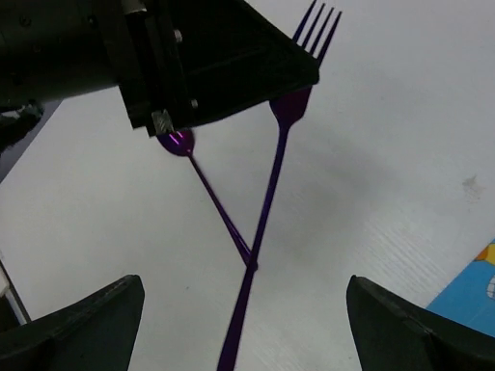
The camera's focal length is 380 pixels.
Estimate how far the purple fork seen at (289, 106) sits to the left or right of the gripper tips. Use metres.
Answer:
The horizontal offset in the image from the tool tip to the purple fork seen at (289, 106) is 0.025 metres to the right.
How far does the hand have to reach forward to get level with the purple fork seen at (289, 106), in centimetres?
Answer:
In the gripper's forward direction, the gap from the tips to the purple fork seen at (289, 106) measures 10.3 centimetres.
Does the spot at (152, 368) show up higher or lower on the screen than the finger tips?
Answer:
The spot at (152, 368) is lower in the camera image.
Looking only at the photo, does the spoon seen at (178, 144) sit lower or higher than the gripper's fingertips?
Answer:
The spoon seen at (178, 144) is higher in the photo.
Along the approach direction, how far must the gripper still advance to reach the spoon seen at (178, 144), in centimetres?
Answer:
Projected onto the approach axis, the distance from the fingertips to the spoon seen at (178, 144) comes to 25.9 centimetres.
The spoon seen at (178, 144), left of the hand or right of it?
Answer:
Horizontally, the spoon seen at (178, 144) is offset from the gripper to the left.
